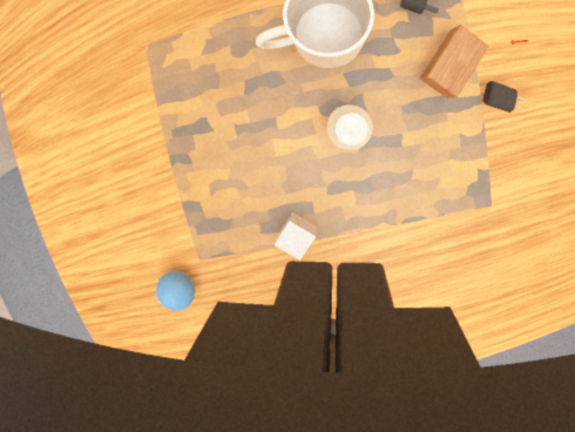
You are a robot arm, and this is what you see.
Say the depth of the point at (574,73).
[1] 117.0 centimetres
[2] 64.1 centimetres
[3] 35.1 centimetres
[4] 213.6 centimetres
[3]
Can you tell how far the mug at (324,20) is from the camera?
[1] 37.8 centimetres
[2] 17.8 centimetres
[1]
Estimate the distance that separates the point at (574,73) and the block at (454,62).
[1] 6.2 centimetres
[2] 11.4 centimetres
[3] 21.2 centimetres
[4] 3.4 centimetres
[3]
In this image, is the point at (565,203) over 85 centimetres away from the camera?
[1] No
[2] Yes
[1]
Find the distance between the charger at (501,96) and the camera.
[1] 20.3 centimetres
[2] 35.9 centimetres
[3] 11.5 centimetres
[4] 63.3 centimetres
[2]
